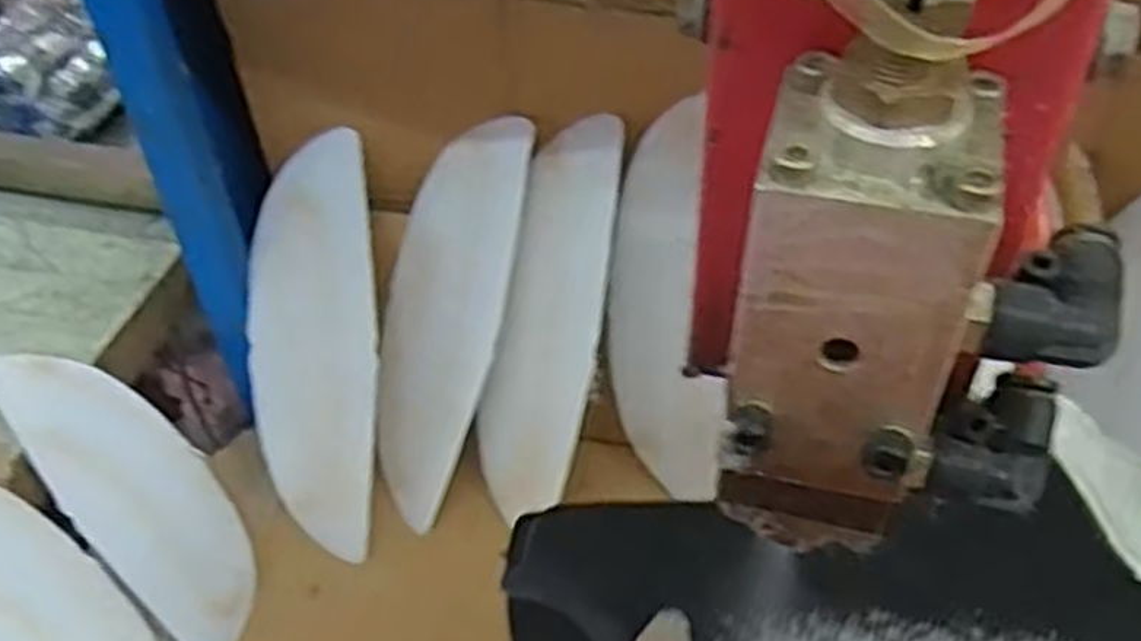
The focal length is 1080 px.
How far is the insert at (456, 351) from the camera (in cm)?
56.5
